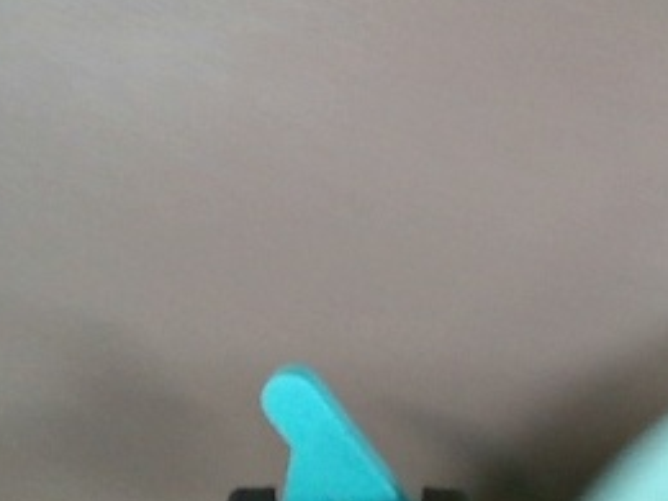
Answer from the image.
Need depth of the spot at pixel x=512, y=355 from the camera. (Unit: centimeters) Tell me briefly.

The distance from the camera to the spot at pixel x=512, y=355 is 22.9 cm.

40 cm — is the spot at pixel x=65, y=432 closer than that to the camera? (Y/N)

Y.

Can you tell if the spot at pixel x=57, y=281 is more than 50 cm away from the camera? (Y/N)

N.

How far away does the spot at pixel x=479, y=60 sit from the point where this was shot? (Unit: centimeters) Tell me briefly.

The estimated depth of the spot at pixel x=479, y=60 from the camera is 22.5 cm.

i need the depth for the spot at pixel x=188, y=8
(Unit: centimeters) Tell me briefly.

Looking through the camera, the spot at pixel x=188, y=8 is about 22.4 cm away.

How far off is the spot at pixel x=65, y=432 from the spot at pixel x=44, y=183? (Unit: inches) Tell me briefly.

From the spot at pixel x=44, y=183 to the spot at pixel x=65, y=432 it is 2.2 in.

